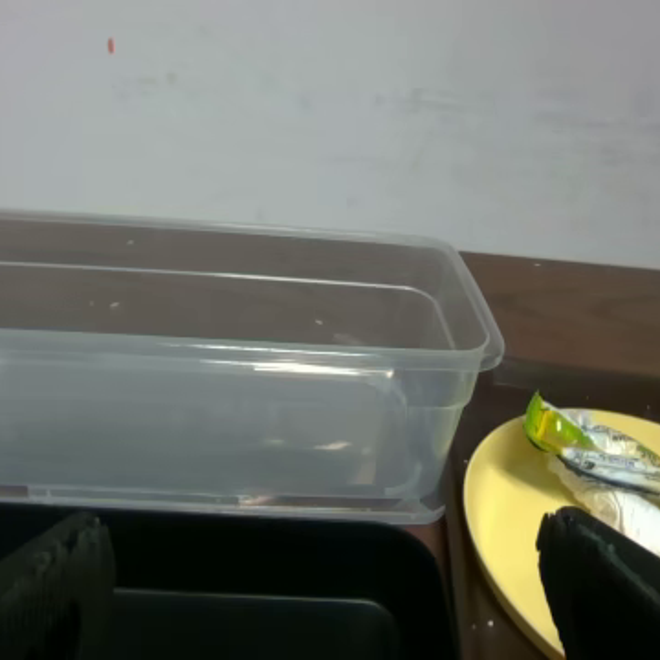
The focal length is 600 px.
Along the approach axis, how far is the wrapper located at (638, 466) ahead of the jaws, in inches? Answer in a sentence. Projected onto the approach axis, the distance from the fingertips to the wrapper located at (638, 466) comes to 6.6in.
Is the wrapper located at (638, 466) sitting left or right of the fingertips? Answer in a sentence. To line up with the wrapper located at (638, 466), the gripper must shift right.
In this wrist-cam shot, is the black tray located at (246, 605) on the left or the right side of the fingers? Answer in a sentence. With respect to the fingers, the black tray located at (246, 605) is located on the left.
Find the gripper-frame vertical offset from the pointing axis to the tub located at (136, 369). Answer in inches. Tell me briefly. It's 2.2in down.
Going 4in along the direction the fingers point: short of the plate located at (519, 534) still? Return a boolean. true
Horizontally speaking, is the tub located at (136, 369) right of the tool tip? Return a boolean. false
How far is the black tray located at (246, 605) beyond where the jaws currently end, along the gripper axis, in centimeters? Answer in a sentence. Along the gripper's pointing direction, the black tray located at (246, 605) lies ahead of the fingertips by 10.7cm.
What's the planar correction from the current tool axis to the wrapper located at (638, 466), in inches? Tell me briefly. Move 6.3in right and 4.7in down.
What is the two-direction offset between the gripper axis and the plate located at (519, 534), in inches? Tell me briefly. It's 4.0in right and 6.0in down.
